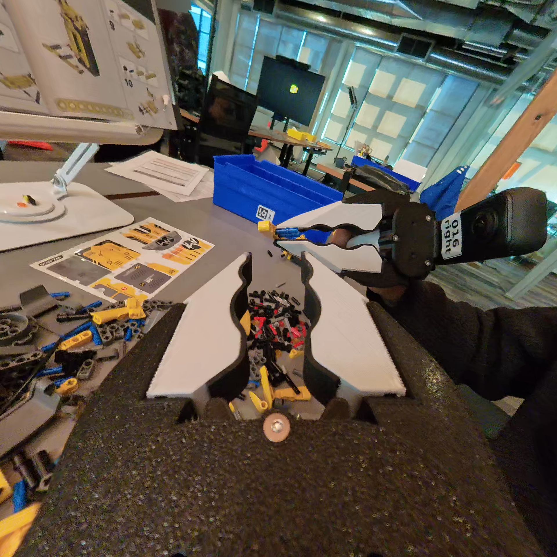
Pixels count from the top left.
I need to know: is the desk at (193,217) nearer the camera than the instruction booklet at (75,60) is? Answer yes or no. No
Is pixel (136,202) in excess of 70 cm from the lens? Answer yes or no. No
